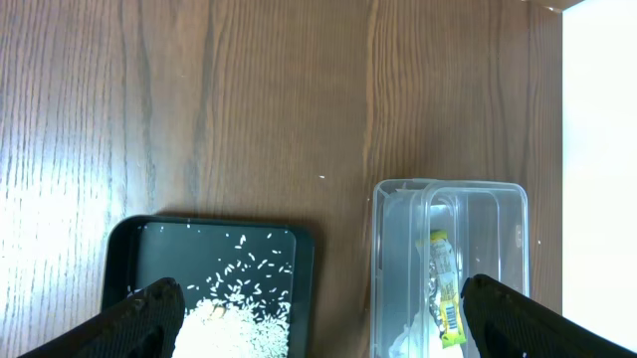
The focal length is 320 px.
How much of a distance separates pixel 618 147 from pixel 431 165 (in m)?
0.270

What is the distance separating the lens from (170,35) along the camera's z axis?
0.339m

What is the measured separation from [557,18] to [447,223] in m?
0.400

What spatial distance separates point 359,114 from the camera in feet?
1.327

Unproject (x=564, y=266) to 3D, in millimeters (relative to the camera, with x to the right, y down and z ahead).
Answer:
(385, 137, 506)

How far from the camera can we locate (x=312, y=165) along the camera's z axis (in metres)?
0.382

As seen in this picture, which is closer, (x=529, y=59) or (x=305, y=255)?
(x=305, y=255)

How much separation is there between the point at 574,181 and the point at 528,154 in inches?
3.60

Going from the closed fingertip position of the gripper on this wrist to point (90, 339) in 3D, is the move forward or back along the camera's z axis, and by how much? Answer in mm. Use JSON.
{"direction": "back", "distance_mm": 36}

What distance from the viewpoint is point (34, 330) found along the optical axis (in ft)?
0.963

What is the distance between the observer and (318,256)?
1.246 ft

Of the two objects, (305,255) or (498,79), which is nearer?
(305,255)

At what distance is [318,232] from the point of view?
38.2 centimetres

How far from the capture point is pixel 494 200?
1.232ft

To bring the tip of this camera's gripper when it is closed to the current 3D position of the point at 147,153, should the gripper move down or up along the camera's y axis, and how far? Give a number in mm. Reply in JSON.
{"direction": "up", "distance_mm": 60}

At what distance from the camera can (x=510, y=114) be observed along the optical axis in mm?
482

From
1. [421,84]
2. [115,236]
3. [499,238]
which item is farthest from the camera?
[421,84]

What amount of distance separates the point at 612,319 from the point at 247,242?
513mm

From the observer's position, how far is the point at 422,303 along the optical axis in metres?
0.337

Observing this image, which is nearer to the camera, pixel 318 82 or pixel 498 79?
pixel 318 82

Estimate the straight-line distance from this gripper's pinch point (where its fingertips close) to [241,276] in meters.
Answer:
0.280

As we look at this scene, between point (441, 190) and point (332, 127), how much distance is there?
0.475ft

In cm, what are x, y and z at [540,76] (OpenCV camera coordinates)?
(34.6, -16.4, 50.5)

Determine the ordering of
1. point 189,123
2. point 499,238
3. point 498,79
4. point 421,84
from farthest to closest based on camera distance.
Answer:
point 498,79
point 421,84
point 499,238
point 189,123

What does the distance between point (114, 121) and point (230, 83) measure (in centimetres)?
12.2

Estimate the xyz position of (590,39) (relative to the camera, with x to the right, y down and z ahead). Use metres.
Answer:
(0.411, -0.214, 0.488)

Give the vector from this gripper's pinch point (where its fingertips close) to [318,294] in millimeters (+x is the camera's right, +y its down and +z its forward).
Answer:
(-2, 102, 283)
